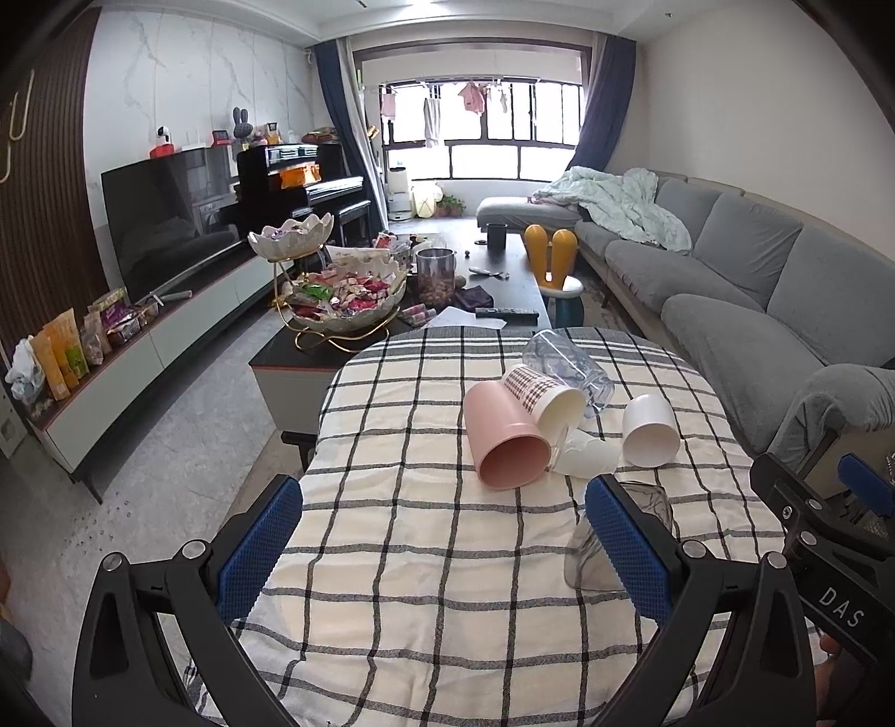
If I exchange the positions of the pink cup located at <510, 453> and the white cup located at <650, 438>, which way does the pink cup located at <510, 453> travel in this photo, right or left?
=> Right.
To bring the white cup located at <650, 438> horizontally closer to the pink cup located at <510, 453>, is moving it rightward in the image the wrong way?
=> Yes.
